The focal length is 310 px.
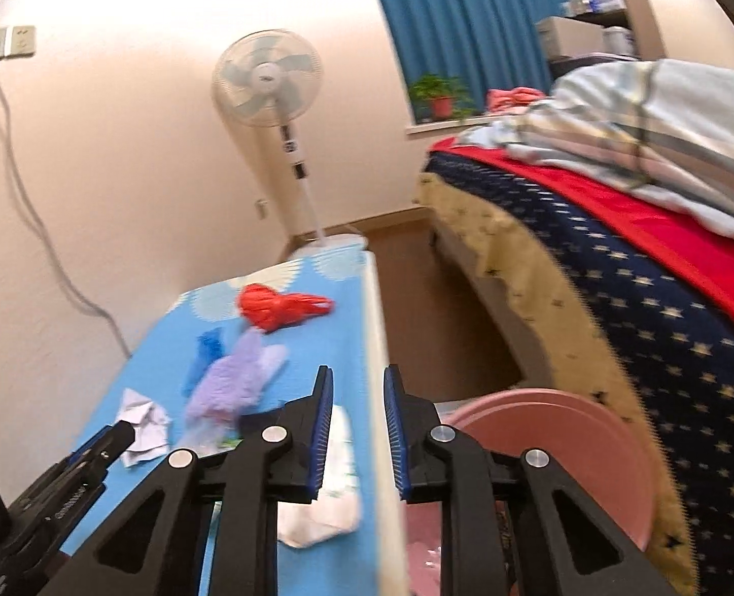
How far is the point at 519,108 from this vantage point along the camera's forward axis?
1341mm

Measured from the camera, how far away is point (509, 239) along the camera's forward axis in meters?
0.46

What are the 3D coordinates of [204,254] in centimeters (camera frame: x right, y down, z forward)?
(-46.9, -12.7, 80.8)

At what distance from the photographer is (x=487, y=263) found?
53.4 cm

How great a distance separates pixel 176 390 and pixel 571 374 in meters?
0.53

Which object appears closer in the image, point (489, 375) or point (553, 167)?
point (553, 167)

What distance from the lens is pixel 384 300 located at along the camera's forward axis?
1103 millimetres

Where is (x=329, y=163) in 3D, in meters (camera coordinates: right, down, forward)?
(-0.182, -0.677, 1.455)

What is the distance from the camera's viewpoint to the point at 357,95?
4.212 feet

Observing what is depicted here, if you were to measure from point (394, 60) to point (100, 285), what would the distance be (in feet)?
4.98

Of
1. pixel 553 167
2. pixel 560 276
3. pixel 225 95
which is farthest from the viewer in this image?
pixel 225 95

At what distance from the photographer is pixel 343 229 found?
163.5cm

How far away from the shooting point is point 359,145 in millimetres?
1421

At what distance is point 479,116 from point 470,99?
0.24 m

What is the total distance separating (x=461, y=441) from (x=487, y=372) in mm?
721

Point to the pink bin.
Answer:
[606,455]

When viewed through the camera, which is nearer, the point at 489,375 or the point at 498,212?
the point at 498,212

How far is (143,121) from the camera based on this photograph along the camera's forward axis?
0.55 meters
